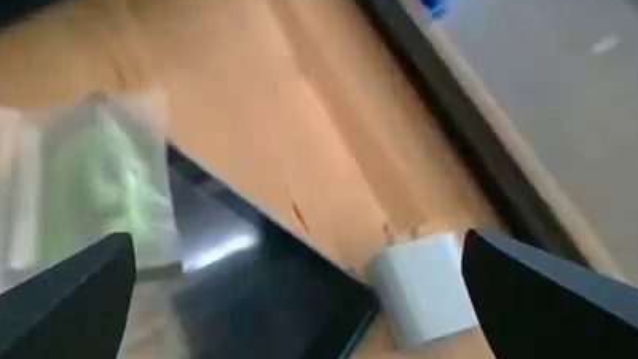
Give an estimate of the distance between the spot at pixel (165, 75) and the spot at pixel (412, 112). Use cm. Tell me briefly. It comes to 14.4 cm.
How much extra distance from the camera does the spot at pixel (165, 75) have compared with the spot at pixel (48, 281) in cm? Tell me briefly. Looks like 21.4 cm.
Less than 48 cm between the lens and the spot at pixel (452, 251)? Yes
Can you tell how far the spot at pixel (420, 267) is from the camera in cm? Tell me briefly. I'd estimate 23.4 cm.
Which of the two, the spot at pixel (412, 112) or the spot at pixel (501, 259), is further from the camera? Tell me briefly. It's the spot at pixel (412, 112).
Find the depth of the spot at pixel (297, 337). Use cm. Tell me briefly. Around 23.1 cm.
